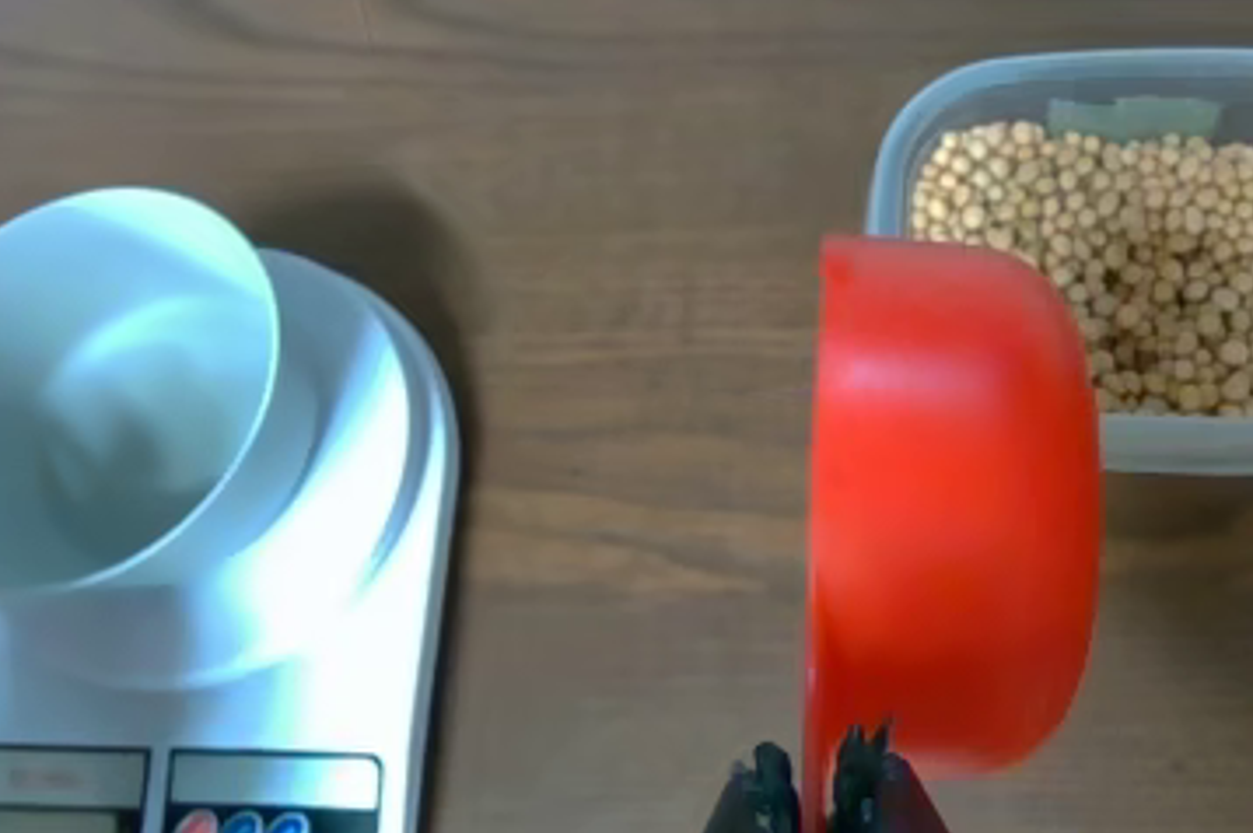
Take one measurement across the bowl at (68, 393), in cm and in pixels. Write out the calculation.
True size: about 11.2 cm
Opposite edges: (71, 199), (101, 583)
Size in pixels = sqrt((101 - 71)^2 + (583 - 199)^2) = 385 px
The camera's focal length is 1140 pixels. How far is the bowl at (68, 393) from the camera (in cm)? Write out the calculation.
Depth = focal length * true size / size in pixels = 1140 * 11.2 / 385 = 33.2 cm
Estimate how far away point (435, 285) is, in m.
0.40
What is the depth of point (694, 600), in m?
0.35
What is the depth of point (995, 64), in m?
0.32
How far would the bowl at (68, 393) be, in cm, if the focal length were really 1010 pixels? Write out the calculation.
Depth = focal length * true size / size in pixels = 1010 * 11.2 / 385 = 29.4 cm
